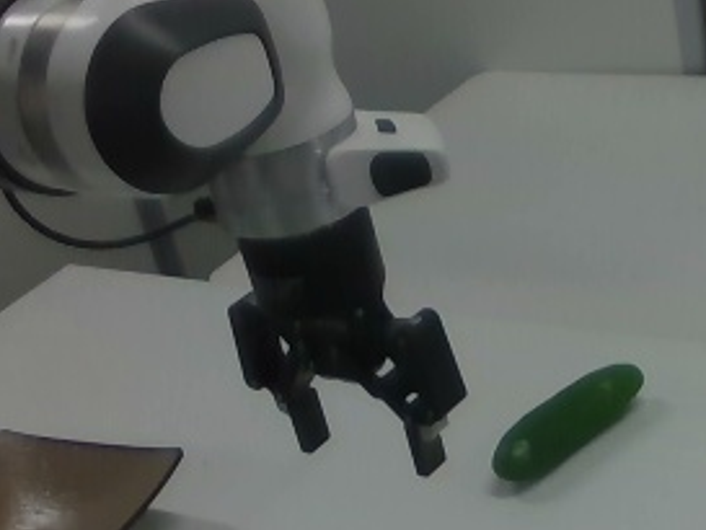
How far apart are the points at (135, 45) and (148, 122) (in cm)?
3.5
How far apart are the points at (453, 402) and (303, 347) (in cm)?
9.3
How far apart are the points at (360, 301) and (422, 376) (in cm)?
5.4
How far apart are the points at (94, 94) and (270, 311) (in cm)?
19.5
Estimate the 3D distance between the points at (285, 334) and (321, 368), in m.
0.029
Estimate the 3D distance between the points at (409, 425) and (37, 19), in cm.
29.8
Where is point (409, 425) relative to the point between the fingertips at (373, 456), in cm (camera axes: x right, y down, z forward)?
2.8, -1.9, -5.4
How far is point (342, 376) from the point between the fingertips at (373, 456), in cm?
6.6
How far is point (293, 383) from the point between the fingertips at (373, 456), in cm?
6.7
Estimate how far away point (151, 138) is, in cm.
71.4
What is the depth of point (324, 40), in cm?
80.9
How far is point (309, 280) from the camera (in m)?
0.850
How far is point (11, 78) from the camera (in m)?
0.726
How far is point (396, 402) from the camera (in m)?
0.894
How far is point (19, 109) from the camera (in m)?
0.726
